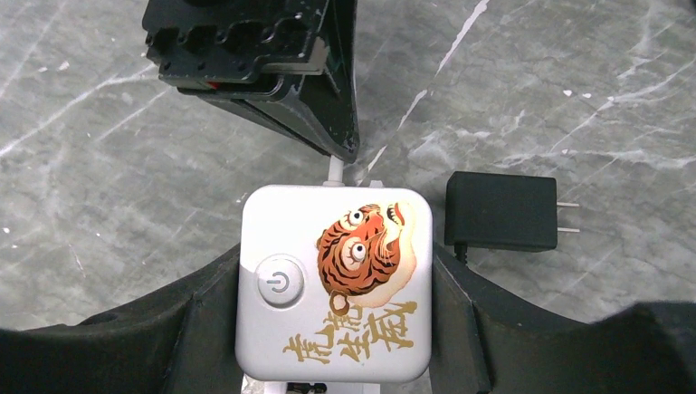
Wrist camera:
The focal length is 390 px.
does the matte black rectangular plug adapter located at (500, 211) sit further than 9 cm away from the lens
yes

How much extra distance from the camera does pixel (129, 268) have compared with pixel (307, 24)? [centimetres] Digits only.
10.3

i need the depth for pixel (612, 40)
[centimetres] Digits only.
22.5

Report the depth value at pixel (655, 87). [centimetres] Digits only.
21.7

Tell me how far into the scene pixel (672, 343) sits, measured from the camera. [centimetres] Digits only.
3.4

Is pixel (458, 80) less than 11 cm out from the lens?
no

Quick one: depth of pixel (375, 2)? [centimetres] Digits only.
24.0

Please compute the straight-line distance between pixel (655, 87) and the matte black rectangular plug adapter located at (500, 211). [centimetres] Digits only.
12.9

